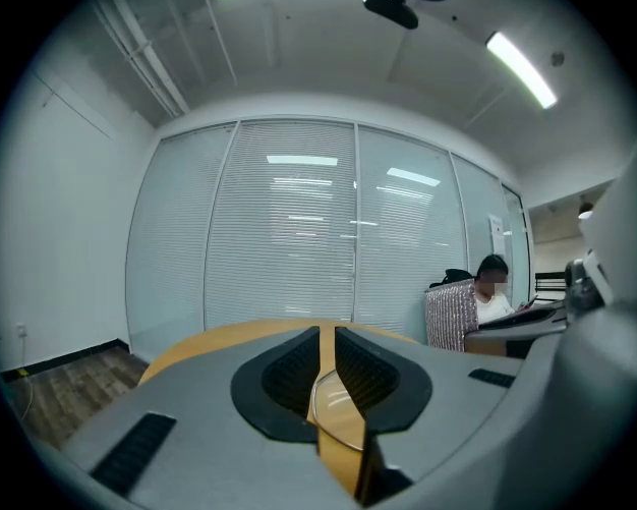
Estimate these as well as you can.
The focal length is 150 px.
(1) Which sits closer to the camera, the spot at pixel 336,147 or the spot at pixel 338,390, in this frame?
Solution: the spot at pixel 338,390
(2) What's the depth to the spot at pixel 271,183, in cm?
Solution: around 101.2cm
(3) Could you estimate how far the spot at pixel 274,169 is from the camera, in cm?
Solution: around 102.3cm
